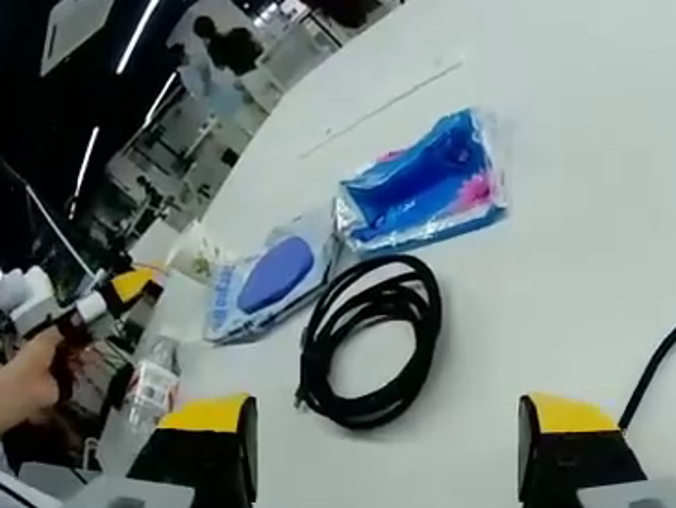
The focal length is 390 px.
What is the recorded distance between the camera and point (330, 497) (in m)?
0.190

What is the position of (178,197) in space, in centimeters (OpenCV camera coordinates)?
(-211.2, -70.9, 480.7)

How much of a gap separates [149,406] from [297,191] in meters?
0.338

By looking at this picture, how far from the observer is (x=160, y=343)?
46.8 centimetres

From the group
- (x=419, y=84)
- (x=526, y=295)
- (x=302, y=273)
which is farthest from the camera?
(x=419, y=84)

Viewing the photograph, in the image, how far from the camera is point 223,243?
0.653 metres

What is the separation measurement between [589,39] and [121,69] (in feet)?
18.980

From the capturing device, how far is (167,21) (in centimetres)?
426.6

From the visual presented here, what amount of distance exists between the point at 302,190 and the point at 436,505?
1.373ft

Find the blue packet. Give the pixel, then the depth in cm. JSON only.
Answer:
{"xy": [419, 180], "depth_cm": 27.9}

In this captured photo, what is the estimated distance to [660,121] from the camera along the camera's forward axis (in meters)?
0.156

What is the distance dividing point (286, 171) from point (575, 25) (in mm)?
472

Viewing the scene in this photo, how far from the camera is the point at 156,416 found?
40.2 centimetres

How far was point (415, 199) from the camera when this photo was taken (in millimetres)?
287

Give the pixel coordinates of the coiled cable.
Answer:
[375, 338]

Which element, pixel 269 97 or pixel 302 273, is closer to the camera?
pixel 302 273

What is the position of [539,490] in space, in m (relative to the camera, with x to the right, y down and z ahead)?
(0.042, 0.053, 0.065)

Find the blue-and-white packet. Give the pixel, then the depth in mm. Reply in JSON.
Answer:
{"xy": [263, 282], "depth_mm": 391}

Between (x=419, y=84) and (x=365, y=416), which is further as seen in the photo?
(x=419, y=84)

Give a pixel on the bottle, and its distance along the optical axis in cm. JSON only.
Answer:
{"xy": [147, 384], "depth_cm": 40.9}

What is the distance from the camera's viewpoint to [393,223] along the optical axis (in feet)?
0.952
